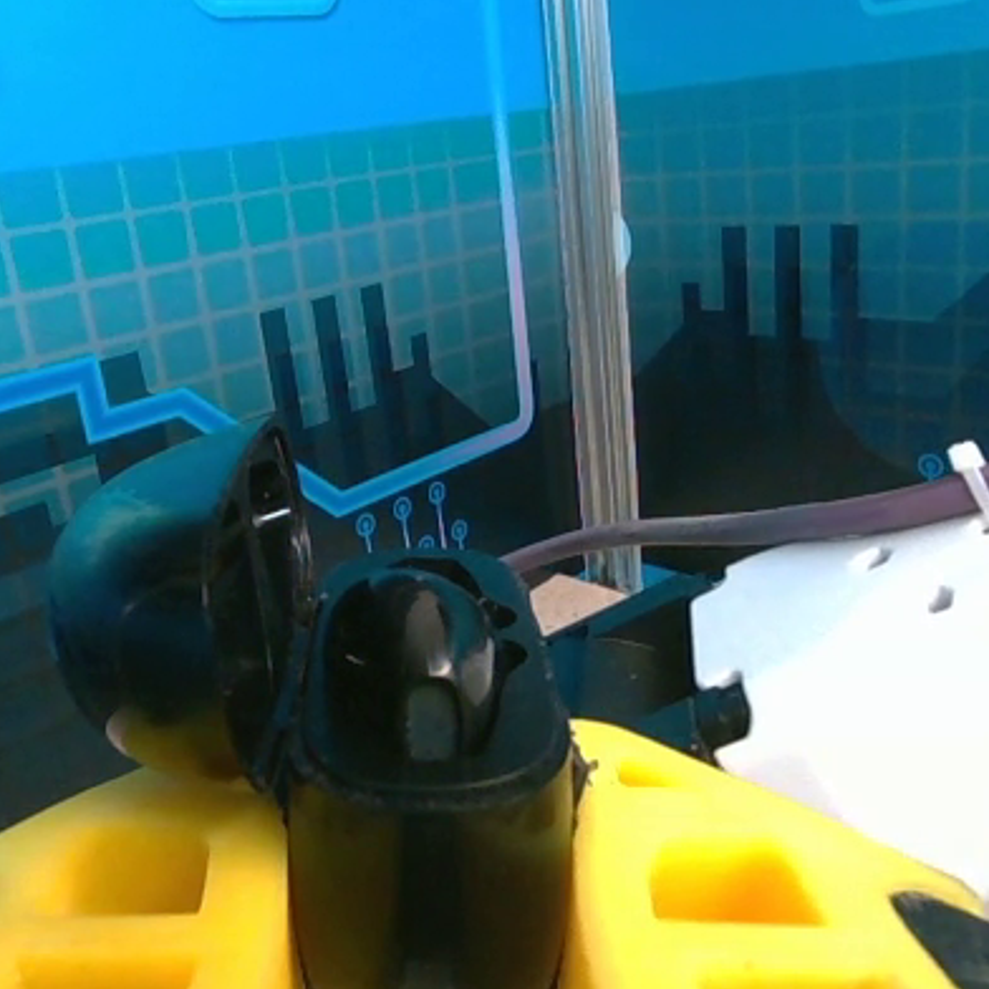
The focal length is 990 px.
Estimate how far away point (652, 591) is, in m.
0.22
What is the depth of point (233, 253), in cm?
62.3
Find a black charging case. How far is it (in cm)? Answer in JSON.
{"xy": [407, 816], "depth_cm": 6.4}
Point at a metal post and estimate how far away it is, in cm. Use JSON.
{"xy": [584, 198], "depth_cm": 81.1}
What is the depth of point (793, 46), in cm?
68.0
